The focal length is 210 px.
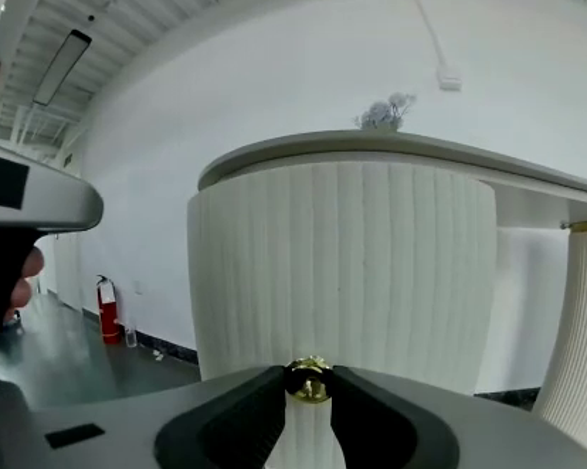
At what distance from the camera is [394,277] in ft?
0.352

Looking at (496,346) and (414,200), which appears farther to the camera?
(496,346)

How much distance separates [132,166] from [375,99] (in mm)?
1526

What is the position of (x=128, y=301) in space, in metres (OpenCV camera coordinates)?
(-1.156, 0.430, 1.243)

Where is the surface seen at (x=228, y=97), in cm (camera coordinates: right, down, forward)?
(-34.0, -72.2, 102.1)

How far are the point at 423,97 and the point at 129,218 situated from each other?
174.7cm

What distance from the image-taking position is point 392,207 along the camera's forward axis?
11.0 cm

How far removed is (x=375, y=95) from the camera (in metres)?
0.767

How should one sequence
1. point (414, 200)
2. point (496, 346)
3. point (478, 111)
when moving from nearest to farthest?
point (414, 200) < point (496, 346) < point (478, 111)

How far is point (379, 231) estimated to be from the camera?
110 millimetres

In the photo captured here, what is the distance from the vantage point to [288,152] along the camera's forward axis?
196 millimetres

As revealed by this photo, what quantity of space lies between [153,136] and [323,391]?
5.355ft

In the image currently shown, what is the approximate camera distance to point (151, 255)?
1.154 metres

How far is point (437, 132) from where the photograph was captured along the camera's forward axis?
677 mm

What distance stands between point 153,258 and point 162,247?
10.9 cm

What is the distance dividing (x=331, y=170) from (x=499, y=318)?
2.843 ft

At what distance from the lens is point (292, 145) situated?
189 millimetres

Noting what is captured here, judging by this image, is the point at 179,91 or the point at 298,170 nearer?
the point at 298,170

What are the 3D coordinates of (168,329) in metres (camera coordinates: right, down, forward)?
(-0.747, 0.537, 1.086)

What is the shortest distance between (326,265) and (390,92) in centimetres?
94.6

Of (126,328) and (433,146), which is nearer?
(433,146)

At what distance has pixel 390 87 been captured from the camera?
74.7 cm

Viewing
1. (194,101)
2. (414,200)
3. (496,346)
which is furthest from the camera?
(194,101)
